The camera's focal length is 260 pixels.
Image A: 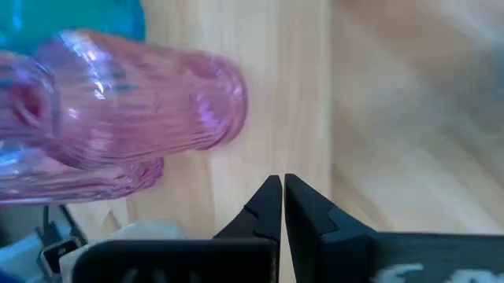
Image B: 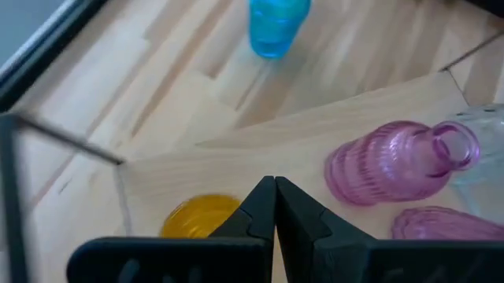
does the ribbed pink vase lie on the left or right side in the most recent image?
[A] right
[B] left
[A]
